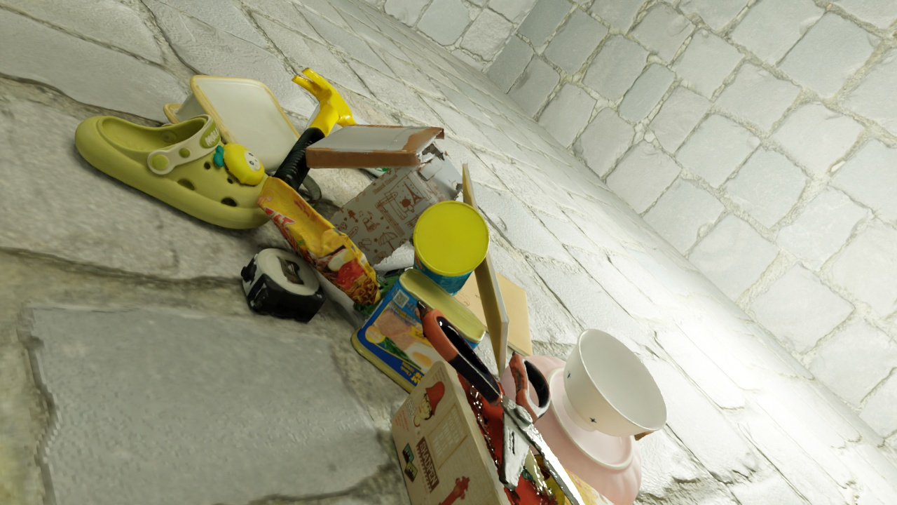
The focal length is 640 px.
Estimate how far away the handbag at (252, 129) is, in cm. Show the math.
Opposite edges: (163, 106), (321, 197)
Real size across the line of sight: about 21.4 cm
Apparent size = sqrt((321 - 163)^2 + (197 - 106)^2) = 182 px
Depth = focal length * real size / apparent size = 640 * 21.4 / 182 = 75.3 cm
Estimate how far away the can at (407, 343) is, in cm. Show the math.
Opposite edges: (395, 281), (477, 346)
Real size across the line of sight: about 10.0 cm
Apparent size = sqrt((477 - 395)^2 + (346 - 281)^2) = 105 px
Depth = focal length * real size / apparent size = 640 * 10.0 / 105 = 61.0 cm
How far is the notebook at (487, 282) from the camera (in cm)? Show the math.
Opposite edges: (462, 165), (506, 363)
Real size across the line of sight: about 23.2 cm
Apparent size = sqrt((506 - 462)^2 + (363 - 165)^2) = 203 px
Depth = focal length * real size / apparent size = 640 * 23.2 / 203 = 73.1 cm
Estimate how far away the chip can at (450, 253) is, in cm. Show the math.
Opposite edges: (451, 200), (451, 295)
Real size across the line of sight: about 10.2 cm
Apparent size = 295 - 200 = 95 px
Depth = focal length * real size / apparent size = 640 * 10.2 / 95 = 68.7 cm
